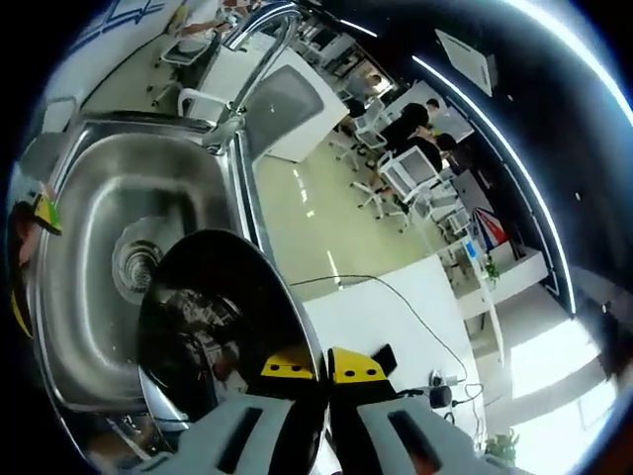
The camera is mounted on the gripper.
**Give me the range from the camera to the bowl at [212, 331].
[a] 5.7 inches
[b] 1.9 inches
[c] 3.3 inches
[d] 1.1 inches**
a

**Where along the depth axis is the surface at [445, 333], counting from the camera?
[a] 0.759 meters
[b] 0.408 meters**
a

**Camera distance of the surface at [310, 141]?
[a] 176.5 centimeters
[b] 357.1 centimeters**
a

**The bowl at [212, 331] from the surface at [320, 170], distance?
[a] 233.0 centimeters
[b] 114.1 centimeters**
a

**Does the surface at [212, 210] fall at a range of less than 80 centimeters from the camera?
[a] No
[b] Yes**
b

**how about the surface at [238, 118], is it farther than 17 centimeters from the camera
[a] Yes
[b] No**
a

